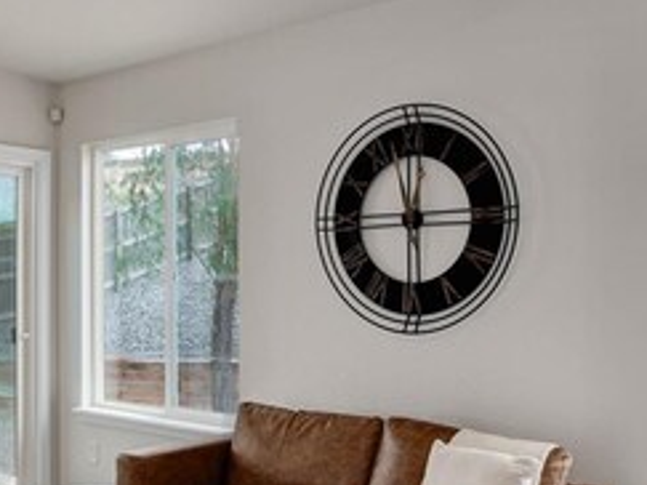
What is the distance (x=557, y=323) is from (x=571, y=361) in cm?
15

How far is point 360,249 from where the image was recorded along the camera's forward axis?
3.75 m

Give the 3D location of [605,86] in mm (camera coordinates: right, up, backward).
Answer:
(1015, 551, -3155)

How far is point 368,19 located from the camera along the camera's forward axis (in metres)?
3.81

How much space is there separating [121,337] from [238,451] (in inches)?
61.4

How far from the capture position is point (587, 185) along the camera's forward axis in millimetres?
3160

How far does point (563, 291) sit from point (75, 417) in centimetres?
307

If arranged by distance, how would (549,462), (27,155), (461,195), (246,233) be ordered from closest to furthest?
1. (549,462)
2. (461,195)
3. (246,233)
4. (27,155)

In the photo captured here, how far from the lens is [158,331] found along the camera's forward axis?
15.4 feet

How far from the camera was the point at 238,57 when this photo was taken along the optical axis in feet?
14.1

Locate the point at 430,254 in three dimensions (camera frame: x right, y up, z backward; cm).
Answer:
(44, -6, -355)

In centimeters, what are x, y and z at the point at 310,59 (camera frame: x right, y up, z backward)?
(-7, 83, -400)

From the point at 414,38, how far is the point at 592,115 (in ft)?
2.84

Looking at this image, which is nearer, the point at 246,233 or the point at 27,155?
the point at 246,233

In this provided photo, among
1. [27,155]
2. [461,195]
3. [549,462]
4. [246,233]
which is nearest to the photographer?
[549,462]

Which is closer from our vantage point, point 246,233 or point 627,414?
point 627,414

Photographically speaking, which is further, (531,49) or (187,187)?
(187,187)

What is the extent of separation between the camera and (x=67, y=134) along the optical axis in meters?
5.14

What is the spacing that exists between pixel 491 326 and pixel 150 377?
7.15 ft

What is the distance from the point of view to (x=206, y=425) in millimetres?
4369

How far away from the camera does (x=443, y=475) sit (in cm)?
282

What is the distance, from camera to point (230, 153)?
440 centimetres

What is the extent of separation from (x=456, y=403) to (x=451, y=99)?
124 cm
